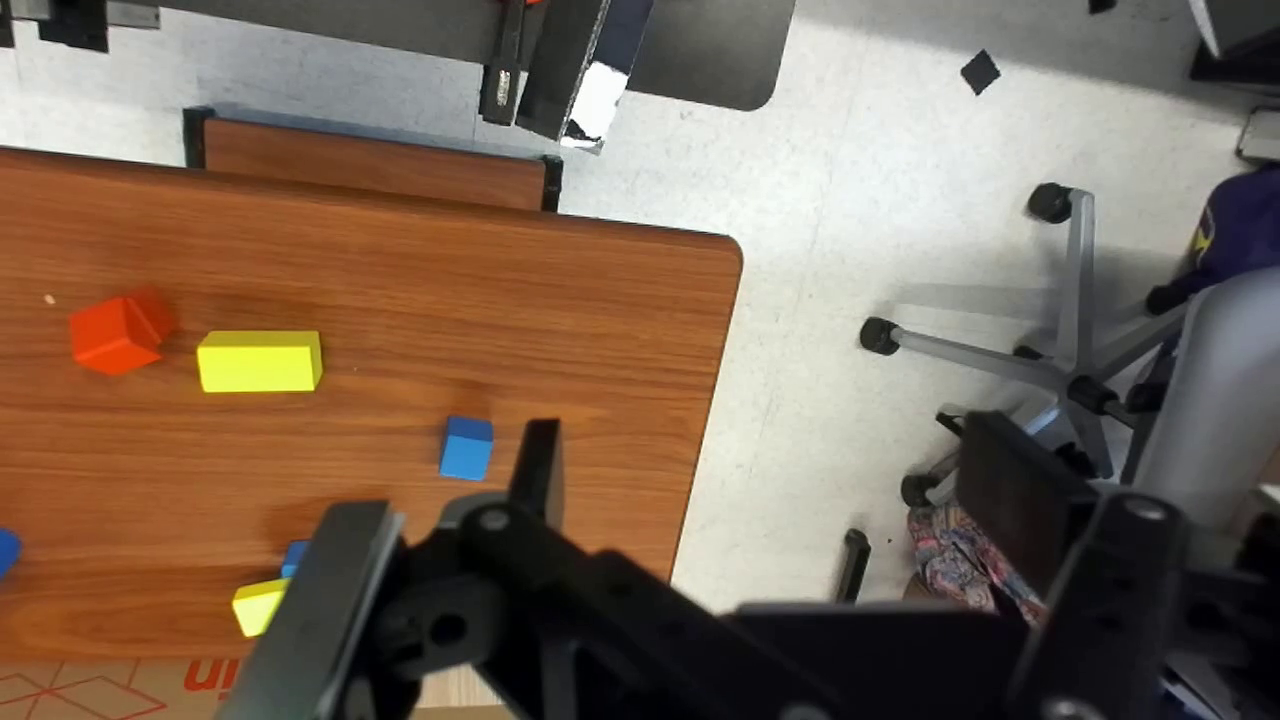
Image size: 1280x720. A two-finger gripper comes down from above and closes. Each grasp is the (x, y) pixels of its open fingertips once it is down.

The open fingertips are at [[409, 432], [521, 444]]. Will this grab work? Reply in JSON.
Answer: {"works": true}

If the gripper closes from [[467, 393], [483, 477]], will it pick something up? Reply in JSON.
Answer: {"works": true}

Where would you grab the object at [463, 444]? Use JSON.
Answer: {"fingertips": [[428, 432], [503, 445]]}

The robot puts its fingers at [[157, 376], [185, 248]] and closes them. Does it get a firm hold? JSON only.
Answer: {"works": false, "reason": "slips"}

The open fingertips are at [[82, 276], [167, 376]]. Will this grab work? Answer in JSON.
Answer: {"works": true}

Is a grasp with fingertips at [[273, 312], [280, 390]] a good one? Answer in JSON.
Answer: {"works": true}

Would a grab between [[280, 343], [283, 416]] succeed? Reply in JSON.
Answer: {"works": false, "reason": "finger_hits_object"}

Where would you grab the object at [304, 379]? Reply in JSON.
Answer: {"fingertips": [[254, 302], [269, 401]]}

